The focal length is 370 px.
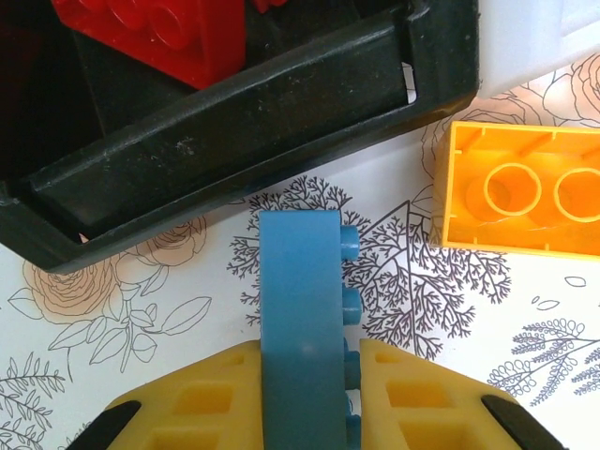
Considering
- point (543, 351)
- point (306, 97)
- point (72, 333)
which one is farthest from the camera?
point (72, 333)

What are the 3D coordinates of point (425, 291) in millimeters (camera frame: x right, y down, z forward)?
(37, 20, 111)

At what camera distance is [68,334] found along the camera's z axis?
0.130 m

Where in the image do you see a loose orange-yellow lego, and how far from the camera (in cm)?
(524,193), 9.1 cm

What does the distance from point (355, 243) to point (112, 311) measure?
0.093m

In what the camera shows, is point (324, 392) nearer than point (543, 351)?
Yes

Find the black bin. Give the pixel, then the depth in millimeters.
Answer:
(233, 122), 82 millimeters

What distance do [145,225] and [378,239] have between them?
67 mm

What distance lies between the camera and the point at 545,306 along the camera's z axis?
0.344 feet

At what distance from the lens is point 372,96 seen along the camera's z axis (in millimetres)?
82

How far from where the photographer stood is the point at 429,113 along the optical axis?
8.5 centimetres

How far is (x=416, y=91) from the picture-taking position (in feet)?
0.266

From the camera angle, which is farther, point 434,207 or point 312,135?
point 434,207

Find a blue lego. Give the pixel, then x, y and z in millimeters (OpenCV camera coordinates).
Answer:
[300,309], at (-1, 19, 83)

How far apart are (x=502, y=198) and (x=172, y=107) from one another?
0.286 ft

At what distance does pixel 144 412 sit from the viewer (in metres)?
0.060

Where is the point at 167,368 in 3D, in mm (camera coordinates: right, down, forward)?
(-46, 48, 122)

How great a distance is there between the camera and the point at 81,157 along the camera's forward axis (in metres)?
0.083

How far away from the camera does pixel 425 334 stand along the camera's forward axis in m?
0.110

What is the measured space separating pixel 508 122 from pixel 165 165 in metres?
0.100
